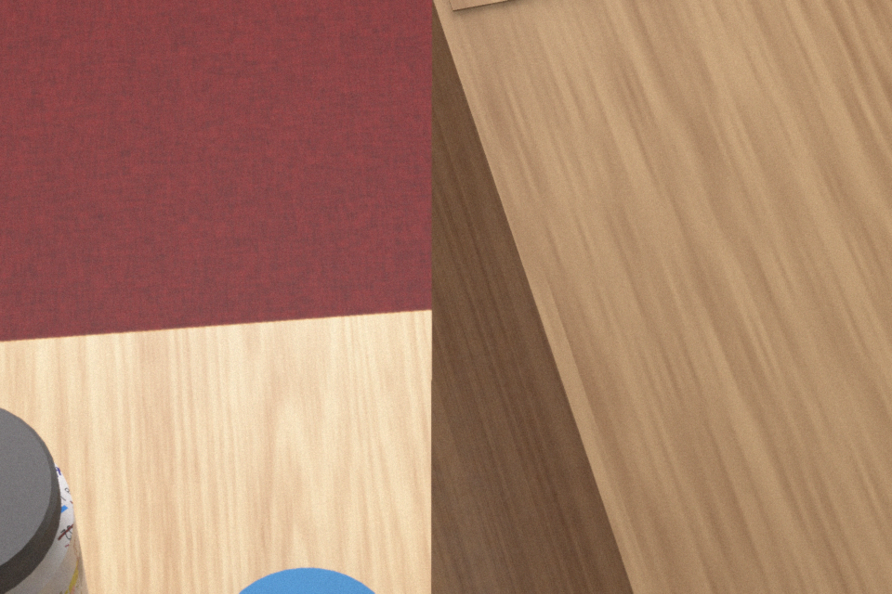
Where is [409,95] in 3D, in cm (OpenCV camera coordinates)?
(-2.8, -15.2, 223.9)

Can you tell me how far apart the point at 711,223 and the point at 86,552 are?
20.14 inches

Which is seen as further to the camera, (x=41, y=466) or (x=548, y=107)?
(x=41, y=466)

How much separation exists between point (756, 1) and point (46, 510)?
0.352 metres

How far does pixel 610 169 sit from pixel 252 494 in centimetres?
49.1

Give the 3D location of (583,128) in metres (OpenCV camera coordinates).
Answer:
(0.031, -0.038, 0.666)

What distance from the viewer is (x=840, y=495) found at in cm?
60.8

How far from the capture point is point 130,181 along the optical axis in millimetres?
2187

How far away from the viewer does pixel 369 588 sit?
1080mm

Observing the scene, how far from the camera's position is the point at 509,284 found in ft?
2.178

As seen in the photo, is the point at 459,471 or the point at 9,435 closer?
the point at 459,471

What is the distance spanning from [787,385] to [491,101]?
100 mm

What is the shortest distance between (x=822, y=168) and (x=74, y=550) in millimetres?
390

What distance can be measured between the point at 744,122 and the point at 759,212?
1.01 inches

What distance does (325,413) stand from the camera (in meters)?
1.149

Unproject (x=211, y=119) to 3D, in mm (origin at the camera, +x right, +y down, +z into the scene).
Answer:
(-176, -133, 2223)

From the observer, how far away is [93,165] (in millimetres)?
2196

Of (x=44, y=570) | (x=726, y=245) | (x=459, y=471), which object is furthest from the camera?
(x=44, y=570)

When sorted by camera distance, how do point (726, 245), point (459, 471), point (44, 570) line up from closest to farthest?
point (726, 245) → point (459, 471) → point (44, 570)

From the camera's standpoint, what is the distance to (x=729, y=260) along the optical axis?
644mm

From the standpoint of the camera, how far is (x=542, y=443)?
2.175ft

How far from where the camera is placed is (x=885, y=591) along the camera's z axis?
594 mm

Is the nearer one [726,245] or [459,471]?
[726,245]
